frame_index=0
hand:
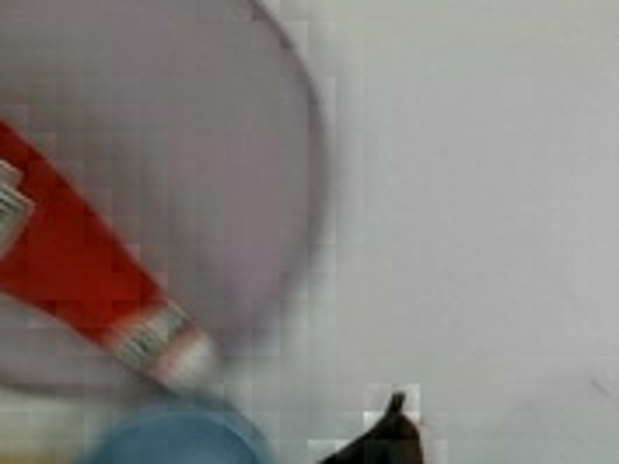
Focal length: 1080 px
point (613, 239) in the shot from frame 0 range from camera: 588 millimetres.
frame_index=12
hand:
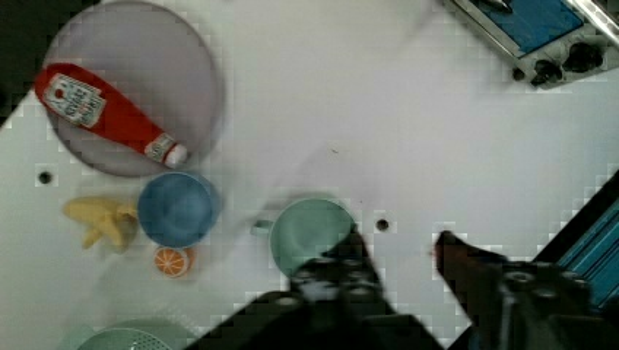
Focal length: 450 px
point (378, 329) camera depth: 84 millimetres.
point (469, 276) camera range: 143 millimetres.
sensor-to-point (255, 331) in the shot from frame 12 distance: 93 millimetres.
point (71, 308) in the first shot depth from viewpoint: 560 millimetres.
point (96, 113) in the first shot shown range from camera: 599 millimetres.
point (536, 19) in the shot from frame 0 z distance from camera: 593 millimetres.
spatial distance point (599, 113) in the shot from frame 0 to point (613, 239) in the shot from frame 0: 70 millimetres.
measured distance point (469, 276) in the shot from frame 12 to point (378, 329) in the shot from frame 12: 69 millimetres.
